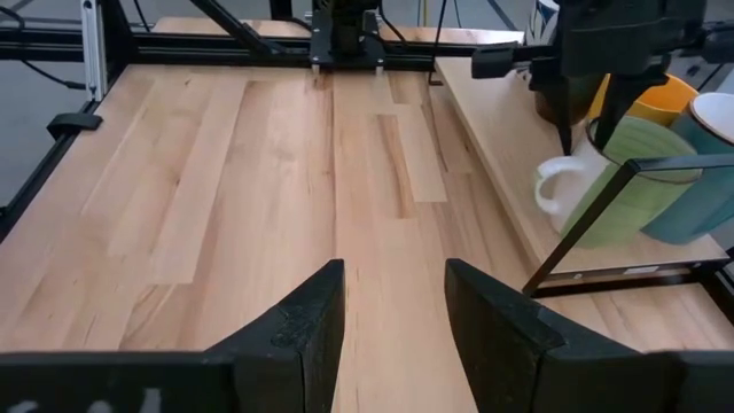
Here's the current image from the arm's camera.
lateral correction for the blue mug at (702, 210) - right
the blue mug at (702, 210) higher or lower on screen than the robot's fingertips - higher
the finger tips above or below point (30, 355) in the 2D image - above
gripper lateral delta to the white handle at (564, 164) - right 16 centimeters
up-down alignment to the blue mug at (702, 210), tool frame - down 6 centimeters
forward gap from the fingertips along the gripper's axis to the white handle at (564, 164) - 21 centimeters
